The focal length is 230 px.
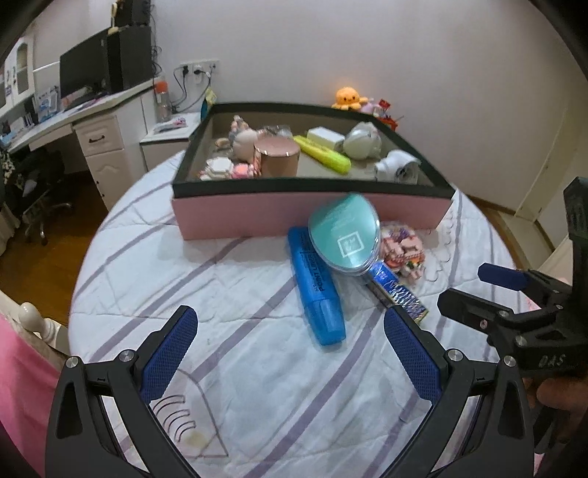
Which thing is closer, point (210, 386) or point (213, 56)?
point (210, 386)

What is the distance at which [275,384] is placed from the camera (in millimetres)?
119

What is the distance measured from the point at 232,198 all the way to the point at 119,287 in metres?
0.12

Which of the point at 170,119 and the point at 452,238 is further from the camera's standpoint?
the point at 170,119

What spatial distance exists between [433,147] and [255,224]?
1.80 m

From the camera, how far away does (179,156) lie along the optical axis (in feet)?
0.94

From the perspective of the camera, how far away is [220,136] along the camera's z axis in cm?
32.1

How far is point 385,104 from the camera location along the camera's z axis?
3.749 ft

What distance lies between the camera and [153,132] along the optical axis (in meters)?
0.97

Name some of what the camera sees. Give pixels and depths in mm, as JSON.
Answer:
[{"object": "pink box", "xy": [294, 215], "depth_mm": 189}, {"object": "blue highlighter", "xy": [318, 290], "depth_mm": 155}, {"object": "white bedspread", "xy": [235, 367], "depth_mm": 122}, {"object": "teal case", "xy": [345, 235], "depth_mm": 156}]

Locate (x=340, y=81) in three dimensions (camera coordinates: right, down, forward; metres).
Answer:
(0.310, -0.958, 1.085)

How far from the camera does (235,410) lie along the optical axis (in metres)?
0.10

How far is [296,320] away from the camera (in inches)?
5.93

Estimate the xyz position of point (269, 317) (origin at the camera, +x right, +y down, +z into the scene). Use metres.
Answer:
(-0.013, 0.052, 0.149)

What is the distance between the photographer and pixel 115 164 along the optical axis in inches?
33.16

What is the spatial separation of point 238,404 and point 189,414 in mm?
32

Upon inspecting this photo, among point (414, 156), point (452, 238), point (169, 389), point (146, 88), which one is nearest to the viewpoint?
point (169, 389)

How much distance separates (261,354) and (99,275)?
0.16 m
